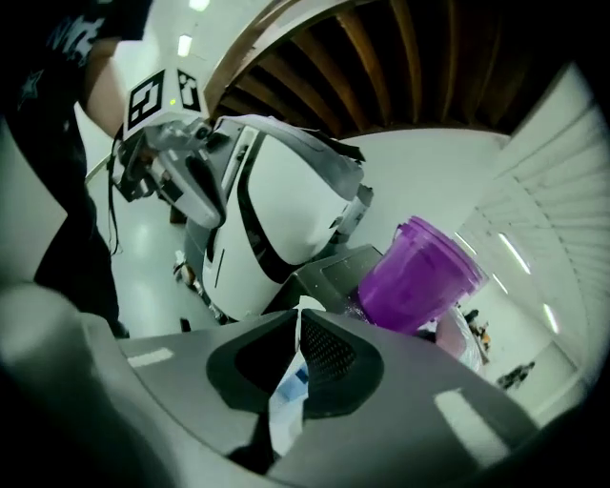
How far does the spot at x=271, y=238 lie from the point of view of this shot in centimetres? 45.4
Looking at this photo, would you say the spot at x=365, y=163 is nearer to the camera than the spot at x=334, y=312? no
How far is the spot at x=411, y=200 from me, looking through this camera in centimetres? 119.7
I wonder if the spot at x=288, y=240 is further away from the camera than the spot at x=390, y=141. no
